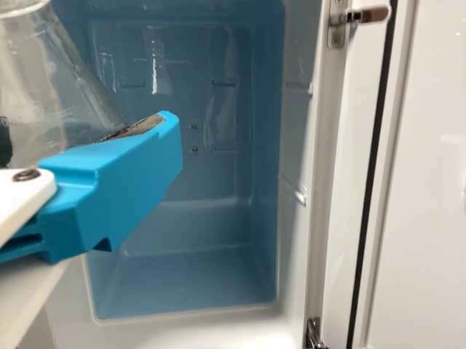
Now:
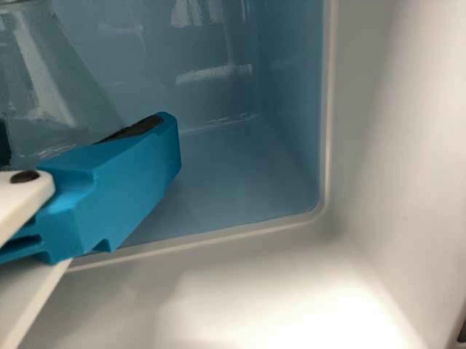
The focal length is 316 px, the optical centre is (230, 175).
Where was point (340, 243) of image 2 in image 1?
[282, 316]
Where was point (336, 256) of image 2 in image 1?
[279, 321]
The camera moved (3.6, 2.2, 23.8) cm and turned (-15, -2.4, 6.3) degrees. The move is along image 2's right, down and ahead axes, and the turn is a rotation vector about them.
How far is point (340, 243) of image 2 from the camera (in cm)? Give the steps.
In image 1: (282, 316)
Lens distortion: small
With the camera's turn undone = (282, 316) rotated by (15, 2.4, -6.3) degrees = (301, 220)
Parallax in x = 301 − 340 = -39 px
Pixels from centre = 301 − 230 = 71 px
Depth = (focal length × move right − pixels from centre × move ahead) ÷ parallax = (316 × 3.6 − 71 × 23.8) ÷ (-39) = (1137.6 − 1689.8) ÷ (-39) = -552.2 ÷ (-39) = 14.2 cm
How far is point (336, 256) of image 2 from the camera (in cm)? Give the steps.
In image 1: (279, 321)
Lens distortion: small
With the camera's turn undone = (279, 321) rotated by (15, 2.4, -6.3) degrees = (299, 224)
Parallax in x = 299 − 336 = -37 px
Pixels from centre = 299 − 230 = 69 px
Depth = (focal length × move right − pixels from centre × move ahead) ÷ parallax = (316 × 3.6 − 69 × 23.8) ÷ (-37) = (1137.6 − 1642.2) ÷ (-37) = -504.6 ÷ (-37) = 13.6 cm
